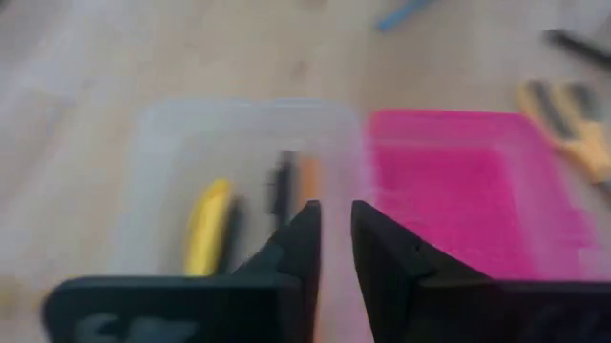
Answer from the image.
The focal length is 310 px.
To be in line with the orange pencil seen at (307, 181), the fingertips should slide 0.9 centimetres left.
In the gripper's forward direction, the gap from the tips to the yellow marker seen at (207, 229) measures 5.3 centimetres.
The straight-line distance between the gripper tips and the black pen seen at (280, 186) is 9.1 centimetres.
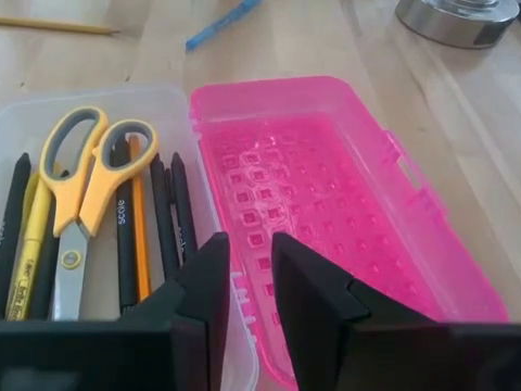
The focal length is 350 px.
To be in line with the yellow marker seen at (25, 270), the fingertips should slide 11.9 centimetres left.
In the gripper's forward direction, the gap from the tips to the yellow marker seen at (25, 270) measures 7.0 centimetres.
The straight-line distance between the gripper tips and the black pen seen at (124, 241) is 12.2 centimetres.
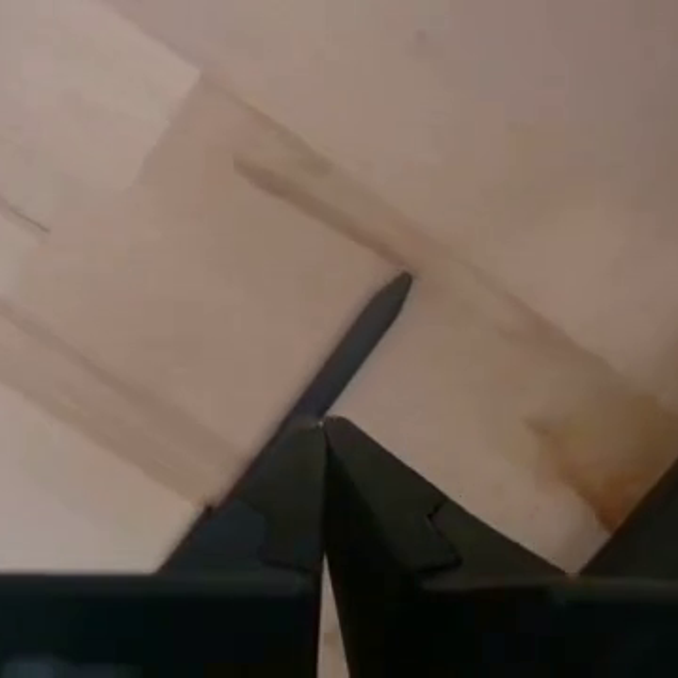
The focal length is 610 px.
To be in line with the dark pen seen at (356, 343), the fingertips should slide 2.1 centimetres right.
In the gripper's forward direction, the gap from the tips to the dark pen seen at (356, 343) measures 9.5 centimetres.
